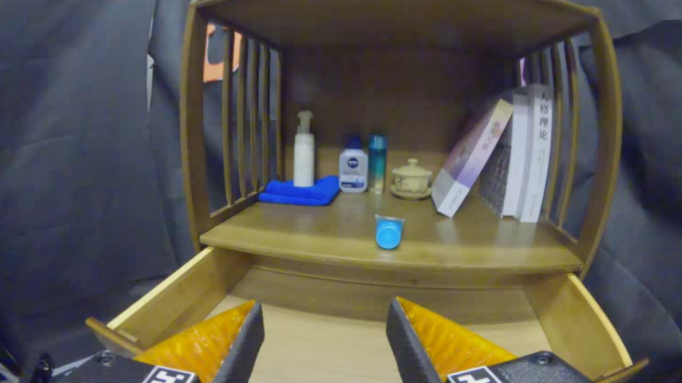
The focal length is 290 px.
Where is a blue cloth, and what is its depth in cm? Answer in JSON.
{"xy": [281, 193], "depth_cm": 55.3}
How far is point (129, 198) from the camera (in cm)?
96.0
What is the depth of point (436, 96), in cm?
57.9
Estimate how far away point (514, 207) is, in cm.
44.6
